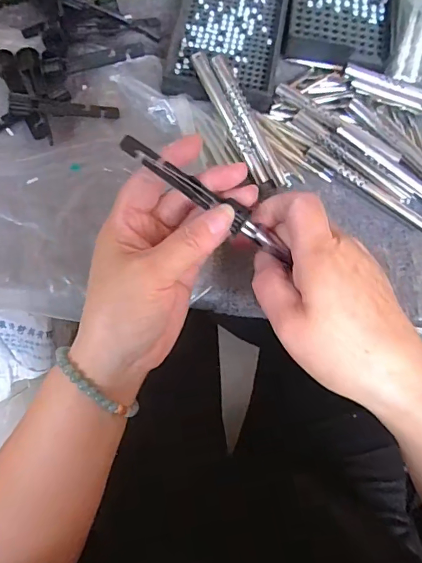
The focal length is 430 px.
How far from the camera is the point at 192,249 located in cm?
23.4

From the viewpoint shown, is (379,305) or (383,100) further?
(383,100)

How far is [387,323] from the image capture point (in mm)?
227

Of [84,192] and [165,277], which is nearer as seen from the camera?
[165,277]

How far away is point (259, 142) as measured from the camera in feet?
1.10

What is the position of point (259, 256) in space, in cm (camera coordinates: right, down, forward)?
(2.9, -1.6, 26.9)

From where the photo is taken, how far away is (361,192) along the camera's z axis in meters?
0.34

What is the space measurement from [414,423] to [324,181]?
19.6cm

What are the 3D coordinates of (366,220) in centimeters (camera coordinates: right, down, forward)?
(12.1, -4.8, 34.5)

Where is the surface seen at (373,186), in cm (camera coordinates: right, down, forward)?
(12.6, -7.5, 34.3)

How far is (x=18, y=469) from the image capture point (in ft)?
0.81

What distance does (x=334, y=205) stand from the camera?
34.6cm

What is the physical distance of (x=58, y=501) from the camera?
0.24 meters

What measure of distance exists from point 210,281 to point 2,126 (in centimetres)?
21.0

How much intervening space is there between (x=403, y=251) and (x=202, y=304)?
161 millimetres

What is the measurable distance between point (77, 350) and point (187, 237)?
0.286ft

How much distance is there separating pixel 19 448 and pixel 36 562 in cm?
6.4

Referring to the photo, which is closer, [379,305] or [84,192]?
[379,305]

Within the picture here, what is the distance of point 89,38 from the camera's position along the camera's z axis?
35.5 centimetres

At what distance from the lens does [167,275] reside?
8.96 inches

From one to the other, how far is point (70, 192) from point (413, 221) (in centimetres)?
26.7
